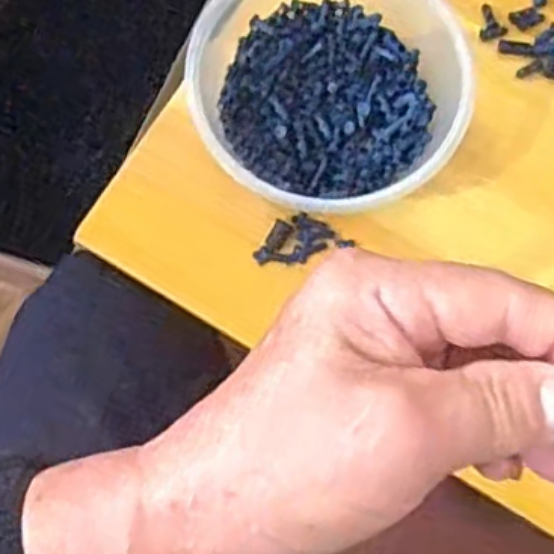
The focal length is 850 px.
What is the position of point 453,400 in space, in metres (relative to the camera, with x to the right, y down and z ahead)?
(0.045, 0.031, 0.216)

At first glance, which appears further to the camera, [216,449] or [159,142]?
[159,142]

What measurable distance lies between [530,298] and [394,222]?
0.23 meters

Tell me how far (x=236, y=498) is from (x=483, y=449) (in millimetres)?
63

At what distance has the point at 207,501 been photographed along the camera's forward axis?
0.22 meters

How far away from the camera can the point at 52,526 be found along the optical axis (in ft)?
0.74

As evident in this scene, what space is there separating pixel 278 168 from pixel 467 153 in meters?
0.11

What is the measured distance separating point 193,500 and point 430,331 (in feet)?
0.24

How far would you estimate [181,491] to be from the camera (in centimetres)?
22.0

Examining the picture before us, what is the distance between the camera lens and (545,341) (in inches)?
8.90

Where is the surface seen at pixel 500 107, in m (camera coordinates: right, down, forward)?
(0.128, -0.096, 0.476)

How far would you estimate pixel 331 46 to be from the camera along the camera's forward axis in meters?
0.46

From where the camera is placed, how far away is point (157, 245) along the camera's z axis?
48.1 cm

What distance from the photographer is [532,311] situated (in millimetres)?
225

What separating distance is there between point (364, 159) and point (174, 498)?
0.27 m

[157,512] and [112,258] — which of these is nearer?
[157,512]

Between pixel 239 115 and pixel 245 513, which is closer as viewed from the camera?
pixel 245 513

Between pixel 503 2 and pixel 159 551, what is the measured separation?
387 mm

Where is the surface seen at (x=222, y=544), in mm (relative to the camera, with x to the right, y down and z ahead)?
(-14, 67, 220)

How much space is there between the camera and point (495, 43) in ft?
1.59

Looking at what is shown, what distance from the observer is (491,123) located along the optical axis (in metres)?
0.48
